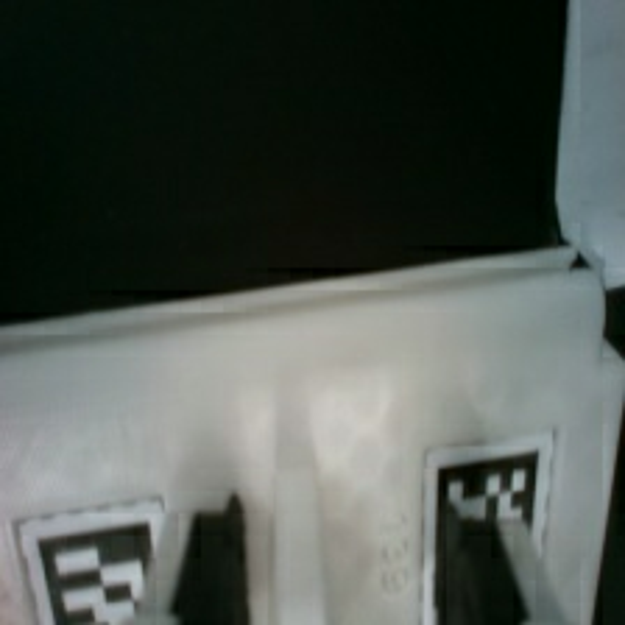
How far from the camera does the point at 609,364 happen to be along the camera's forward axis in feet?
0.32

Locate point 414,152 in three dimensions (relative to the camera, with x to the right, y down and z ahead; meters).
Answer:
(0.019, -0.017, 0.086)

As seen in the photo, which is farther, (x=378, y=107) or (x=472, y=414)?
(x=472, y=414)

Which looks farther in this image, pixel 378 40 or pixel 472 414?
pixel 472 414

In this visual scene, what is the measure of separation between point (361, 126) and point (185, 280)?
0.04 metres

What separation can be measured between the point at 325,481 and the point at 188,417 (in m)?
0.03

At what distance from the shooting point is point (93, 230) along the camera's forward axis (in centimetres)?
8.4

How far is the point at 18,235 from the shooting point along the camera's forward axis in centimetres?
8.3

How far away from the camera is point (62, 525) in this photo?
0.347ft

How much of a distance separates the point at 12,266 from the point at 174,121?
1.40 inches

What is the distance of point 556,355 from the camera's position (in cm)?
9.8

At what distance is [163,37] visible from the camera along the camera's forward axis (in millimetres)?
78

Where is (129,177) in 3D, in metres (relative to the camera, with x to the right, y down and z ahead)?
(-0.035, -0.014, 0.082)

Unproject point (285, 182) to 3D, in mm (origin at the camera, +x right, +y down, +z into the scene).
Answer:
(-6, -14, 85)

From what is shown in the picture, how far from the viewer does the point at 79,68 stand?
0.08m

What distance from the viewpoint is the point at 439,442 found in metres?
0.11

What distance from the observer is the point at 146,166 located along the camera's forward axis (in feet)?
0.27

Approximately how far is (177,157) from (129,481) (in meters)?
0.05

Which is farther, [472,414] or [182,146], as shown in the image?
[472,414]

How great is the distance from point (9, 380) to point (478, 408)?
10.8cm

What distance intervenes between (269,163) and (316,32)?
0.02 metres
